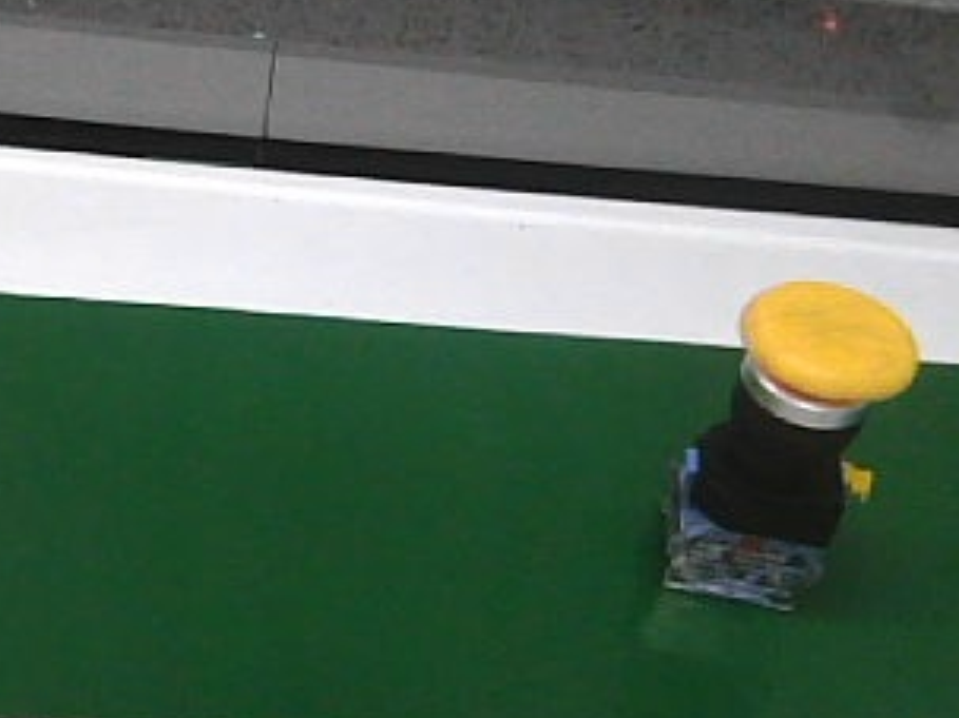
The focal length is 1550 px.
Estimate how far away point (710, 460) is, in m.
0.363
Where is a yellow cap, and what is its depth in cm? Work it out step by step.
Pixel: (833, 346)
Edges: (748, 343), (913, 343)
Span in pixels = 913 − 748 = 165 px
True span ≈ 3.6 cm
Depth = focal length × true span ÷ span in pixels = 1550 × 3.6 ÷ 165 = 33.8 cm
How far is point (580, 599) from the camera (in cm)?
37.6
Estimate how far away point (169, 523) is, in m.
0.380
